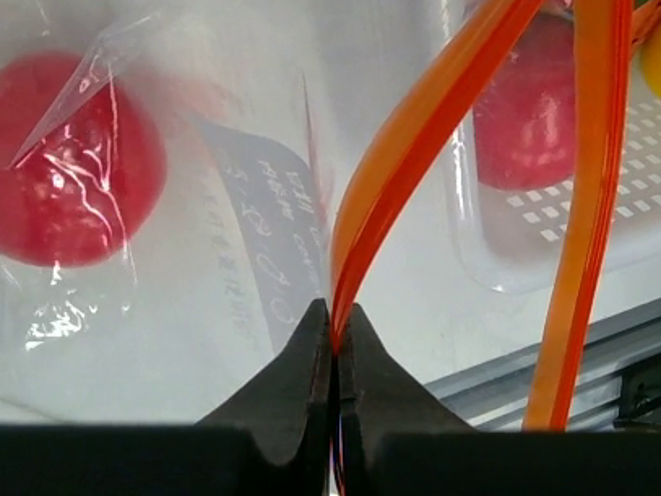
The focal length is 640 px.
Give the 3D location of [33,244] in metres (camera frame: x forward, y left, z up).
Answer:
(0.241, 0.112, 0.001)

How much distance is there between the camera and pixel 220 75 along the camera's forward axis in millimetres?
295

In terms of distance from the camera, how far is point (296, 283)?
1.169ft

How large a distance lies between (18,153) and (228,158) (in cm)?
10.3

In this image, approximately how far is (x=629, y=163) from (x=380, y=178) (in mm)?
240

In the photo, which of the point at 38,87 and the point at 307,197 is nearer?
the point at 38,87

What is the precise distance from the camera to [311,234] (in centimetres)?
34.6

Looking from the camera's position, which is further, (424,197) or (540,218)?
(424,197)

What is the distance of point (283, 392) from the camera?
0.09m

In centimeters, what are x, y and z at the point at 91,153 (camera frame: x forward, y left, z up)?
(24.4, 9.1, 3.6)

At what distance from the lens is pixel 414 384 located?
0.311 feet

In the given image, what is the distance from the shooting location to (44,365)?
33.0 centimetres

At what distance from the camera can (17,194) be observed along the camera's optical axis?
9.15 inches

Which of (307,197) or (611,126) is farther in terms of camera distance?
(307,197)

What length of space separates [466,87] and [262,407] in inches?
2.99

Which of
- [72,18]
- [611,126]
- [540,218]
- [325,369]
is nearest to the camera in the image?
[325,369]

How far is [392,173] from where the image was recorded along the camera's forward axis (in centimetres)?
12.5

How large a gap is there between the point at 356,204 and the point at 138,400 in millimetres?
270

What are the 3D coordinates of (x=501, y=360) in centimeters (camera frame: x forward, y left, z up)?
(43.6, -11.8, -7.7)

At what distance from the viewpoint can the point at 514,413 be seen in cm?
45.8

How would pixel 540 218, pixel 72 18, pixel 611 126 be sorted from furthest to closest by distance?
pixel 540 218
pixel 72 18
pixel 611 126

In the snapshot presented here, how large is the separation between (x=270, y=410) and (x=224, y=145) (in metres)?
0.24

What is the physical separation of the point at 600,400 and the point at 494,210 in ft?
0.90
